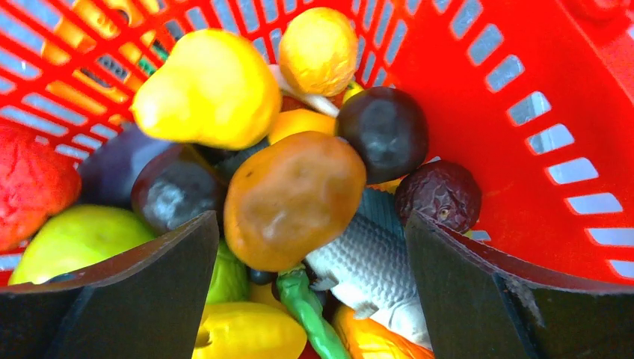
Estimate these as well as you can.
[request] If this photo were flipped top-to-bottom, which side of the brown fruit at (297,182) would the green apple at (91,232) be on: right or left?
[reply] Left
[request] If the brown fruit at (297,182) is handed over to where the red lumpy fruit at (439,192) sits, which way does it travel in the image, left or right?
[reply] Right
[request] In photo terms, if a rope tied to the green apple is pulled rightwards, does the green apple move away from the centre or toward the centre?
[reply] Toward the centre
